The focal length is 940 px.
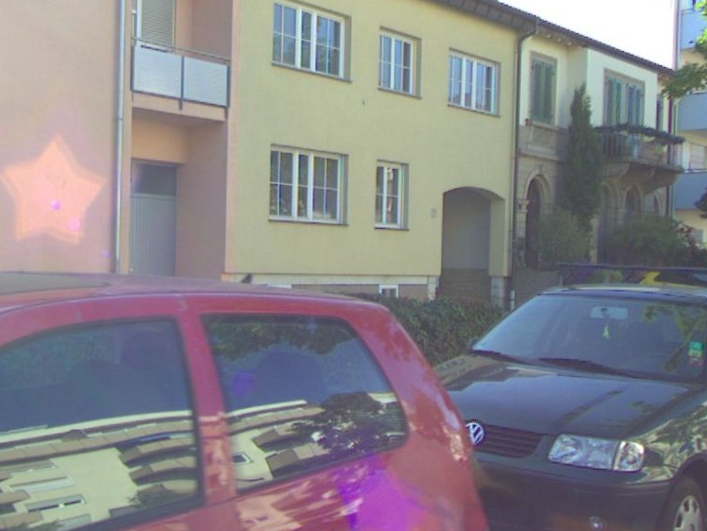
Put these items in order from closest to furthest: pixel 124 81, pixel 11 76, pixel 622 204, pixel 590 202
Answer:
pixel 11 76, pixel 124 81, pixel 590 202, pixel 622 204

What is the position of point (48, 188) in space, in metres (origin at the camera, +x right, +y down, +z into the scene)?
(-4.98, -1.23, 14.85)

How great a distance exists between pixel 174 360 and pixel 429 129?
20171 mm

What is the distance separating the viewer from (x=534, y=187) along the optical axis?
29.5 metres

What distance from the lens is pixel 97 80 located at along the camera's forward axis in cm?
1566

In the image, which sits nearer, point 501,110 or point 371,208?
point 371,208

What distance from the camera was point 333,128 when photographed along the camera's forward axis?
2083cm

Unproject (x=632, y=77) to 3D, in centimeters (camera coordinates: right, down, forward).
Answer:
(827, -554, 3160)

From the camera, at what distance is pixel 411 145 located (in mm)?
23216

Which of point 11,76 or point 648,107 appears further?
point 648,107

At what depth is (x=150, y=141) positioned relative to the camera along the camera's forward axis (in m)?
18.1

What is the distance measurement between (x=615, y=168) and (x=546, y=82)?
329 cm

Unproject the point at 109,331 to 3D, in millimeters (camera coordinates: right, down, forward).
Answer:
(-609, 160, 2303)

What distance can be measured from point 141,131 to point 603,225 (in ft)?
55.0

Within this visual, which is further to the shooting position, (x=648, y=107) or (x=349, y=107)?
(x=648, y=107)

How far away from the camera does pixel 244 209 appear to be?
18.6 m

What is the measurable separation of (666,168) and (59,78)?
74.4 ft

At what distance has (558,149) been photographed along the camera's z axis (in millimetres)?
29096

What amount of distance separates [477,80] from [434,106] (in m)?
2.35

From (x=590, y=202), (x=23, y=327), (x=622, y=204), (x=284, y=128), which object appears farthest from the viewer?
(x=622, y=204)

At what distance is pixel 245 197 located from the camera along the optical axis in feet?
61.1

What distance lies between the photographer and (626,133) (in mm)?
30435

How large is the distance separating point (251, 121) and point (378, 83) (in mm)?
4369
